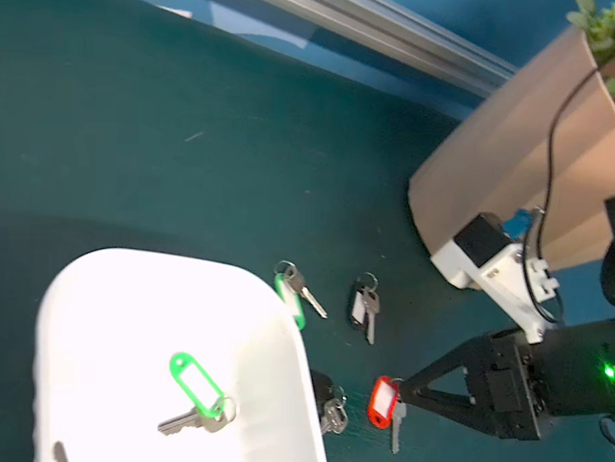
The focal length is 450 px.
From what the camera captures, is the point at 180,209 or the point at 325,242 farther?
the point at 325,242

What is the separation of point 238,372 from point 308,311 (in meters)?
0.109

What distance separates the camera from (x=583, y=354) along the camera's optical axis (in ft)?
1.091

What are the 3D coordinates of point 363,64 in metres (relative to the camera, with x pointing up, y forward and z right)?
(0.164, 0.571, 0.051)

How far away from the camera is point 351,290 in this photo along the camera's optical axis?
432 millimetres

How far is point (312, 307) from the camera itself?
1.280ft

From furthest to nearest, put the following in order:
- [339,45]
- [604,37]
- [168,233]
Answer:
1. [339,45]
2. [604,37]
3. [168,233]

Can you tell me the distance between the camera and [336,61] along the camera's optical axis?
55.1 cm

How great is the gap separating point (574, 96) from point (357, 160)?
169mm

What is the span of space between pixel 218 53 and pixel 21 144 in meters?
0.221

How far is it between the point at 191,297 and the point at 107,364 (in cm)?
6.3

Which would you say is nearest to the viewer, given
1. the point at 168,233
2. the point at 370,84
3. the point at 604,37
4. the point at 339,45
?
the point at 168,233

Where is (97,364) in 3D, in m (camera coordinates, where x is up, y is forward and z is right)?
(-0.072, 0.239, -0.121)

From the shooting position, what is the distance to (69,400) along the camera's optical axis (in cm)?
22.0

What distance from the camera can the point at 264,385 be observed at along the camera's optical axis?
0.899ft

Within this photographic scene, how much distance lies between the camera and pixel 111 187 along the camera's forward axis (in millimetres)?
303

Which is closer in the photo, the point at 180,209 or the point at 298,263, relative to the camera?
the point at 180,209

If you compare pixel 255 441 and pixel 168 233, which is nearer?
pixel 255 441

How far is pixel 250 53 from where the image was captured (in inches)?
18.76

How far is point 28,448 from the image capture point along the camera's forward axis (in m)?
0.198

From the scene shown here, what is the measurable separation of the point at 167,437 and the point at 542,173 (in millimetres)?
386

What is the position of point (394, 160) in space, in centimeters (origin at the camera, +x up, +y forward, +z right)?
(6.7, 57.1, 8.7)

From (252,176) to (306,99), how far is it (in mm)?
134
